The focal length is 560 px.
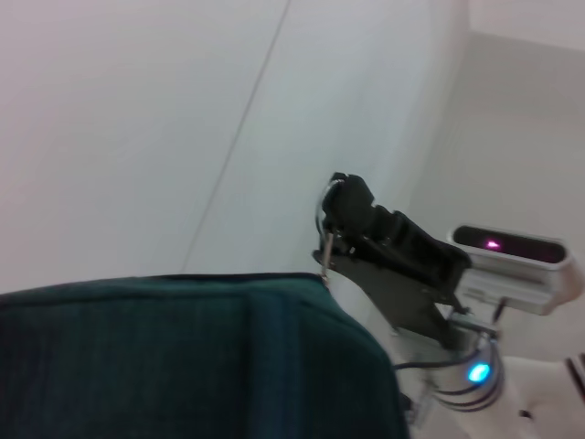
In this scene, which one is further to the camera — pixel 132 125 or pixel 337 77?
pixel 337 77

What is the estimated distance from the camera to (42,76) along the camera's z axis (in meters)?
0.439

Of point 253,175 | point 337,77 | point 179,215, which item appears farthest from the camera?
point 337,77

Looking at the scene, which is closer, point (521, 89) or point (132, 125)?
point (132, 125)

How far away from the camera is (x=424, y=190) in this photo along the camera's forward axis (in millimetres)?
1577

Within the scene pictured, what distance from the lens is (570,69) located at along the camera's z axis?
154.2 cm

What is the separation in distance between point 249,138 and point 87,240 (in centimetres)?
26.9

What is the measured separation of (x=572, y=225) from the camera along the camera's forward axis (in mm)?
1492

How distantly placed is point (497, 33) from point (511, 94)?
178mm

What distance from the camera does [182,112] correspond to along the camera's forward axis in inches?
23.45

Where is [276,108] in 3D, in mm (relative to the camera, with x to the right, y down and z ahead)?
(-14, -156, 763)

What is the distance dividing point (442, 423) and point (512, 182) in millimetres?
674

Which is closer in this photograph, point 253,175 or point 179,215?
point 179,215

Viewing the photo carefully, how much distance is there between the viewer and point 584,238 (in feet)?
4.852

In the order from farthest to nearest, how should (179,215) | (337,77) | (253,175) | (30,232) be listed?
(337,77) → (253,175) → (179,215) → (30,232)

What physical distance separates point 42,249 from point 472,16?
1400 millimetres

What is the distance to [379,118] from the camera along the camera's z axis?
112.9 cm

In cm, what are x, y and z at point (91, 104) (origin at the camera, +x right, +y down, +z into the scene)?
(-17.0, -10.2, 48.9)

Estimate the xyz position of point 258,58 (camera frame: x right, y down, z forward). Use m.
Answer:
(-0.035, -0.202, 0.689)

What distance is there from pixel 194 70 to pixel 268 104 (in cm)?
16.6

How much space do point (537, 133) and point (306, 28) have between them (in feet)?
3.305

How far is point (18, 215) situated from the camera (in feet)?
1.508

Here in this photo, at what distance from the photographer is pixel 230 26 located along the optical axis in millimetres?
624
